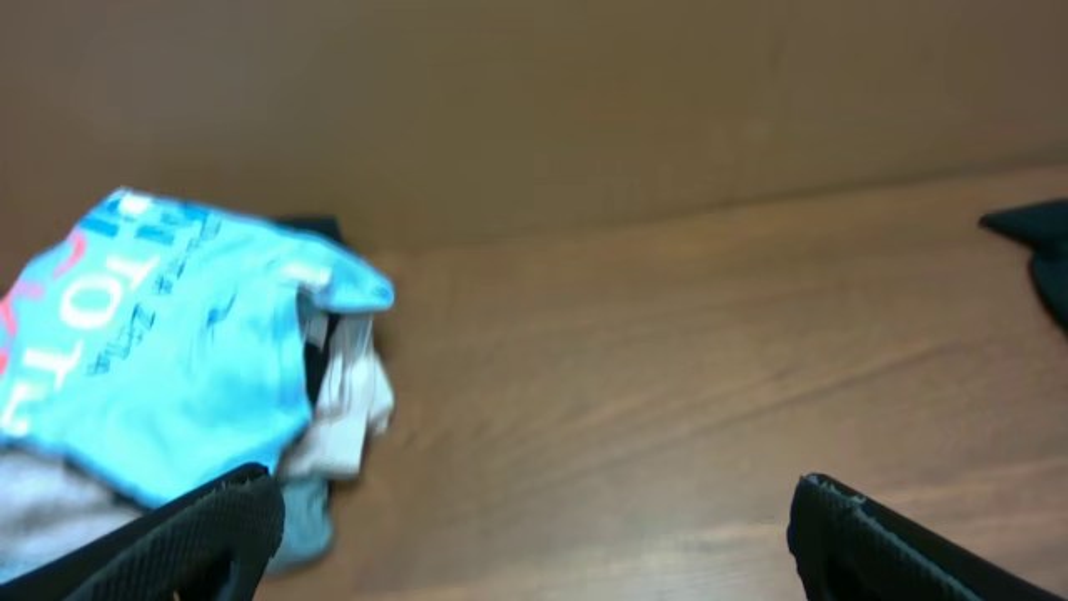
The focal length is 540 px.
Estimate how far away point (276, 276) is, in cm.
36.1
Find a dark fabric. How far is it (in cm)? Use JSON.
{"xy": [1032, 224], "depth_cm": 60.1}
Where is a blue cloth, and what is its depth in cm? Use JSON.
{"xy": [154, 393], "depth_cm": 33.3}
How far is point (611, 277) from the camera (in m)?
0.574
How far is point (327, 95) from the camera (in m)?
0.477
